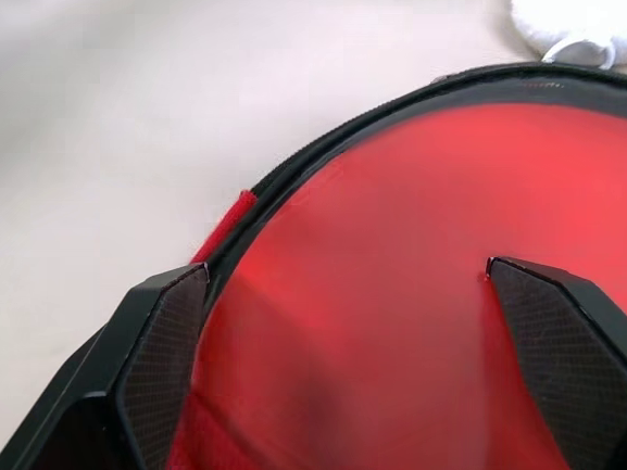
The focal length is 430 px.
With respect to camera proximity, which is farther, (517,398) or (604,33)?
(604,33)

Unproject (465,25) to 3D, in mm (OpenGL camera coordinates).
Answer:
(62, 85, -175)

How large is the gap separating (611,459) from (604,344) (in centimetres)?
1.6

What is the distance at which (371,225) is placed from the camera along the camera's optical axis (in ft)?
0.35

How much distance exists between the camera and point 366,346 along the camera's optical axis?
9.4 centimetres

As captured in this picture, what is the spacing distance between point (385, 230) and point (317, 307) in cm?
2.6

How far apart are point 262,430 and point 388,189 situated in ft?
0.21

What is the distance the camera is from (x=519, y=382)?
89 mm

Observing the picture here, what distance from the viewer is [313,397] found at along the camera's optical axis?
89mm

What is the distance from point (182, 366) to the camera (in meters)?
0.08

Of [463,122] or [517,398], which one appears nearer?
[517,398]

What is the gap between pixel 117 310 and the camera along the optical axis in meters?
0.07

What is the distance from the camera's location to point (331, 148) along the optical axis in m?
0.12

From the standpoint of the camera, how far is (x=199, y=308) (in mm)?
94

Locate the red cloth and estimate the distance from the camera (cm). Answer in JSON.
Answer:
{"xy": [396, 229], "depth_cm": 10.7}

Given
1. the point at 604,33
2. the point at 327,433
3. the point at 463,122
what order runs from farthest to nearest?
the point at 604,33 → the point at 463,122 → the point at 327,433

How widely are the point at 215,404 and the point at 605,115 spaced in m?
0.13

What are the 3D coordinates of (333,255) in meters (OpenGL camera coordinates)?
(0.005, -0.005, -0.103)
